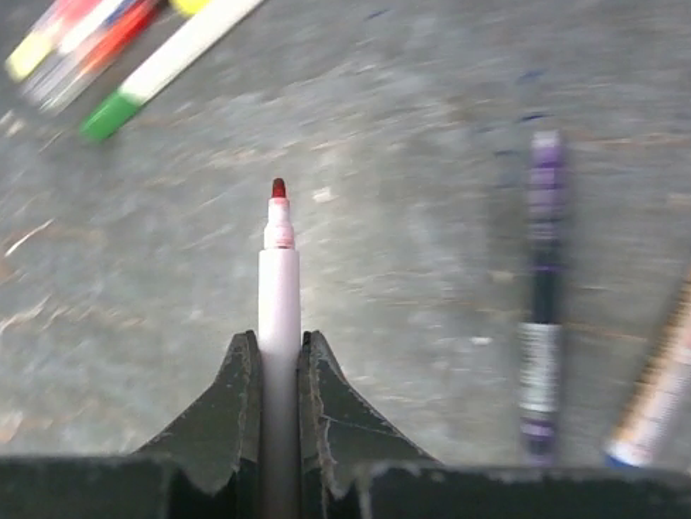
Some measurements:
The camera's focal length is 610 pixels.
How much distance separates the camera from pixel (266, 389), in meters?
Roughly 0.106 meters.
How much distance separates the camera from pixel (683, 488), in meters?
Roughly 0.036 meters.
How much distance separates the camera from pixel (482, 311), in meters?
Roughly 0.221 meters.
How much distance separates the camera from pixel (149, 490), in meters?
Roughly 0.032 meters.
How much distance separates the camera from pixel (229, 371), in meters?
Roughly 0.113 meters.
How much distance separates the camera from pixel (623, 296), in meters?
Roughly 0.206 meters.
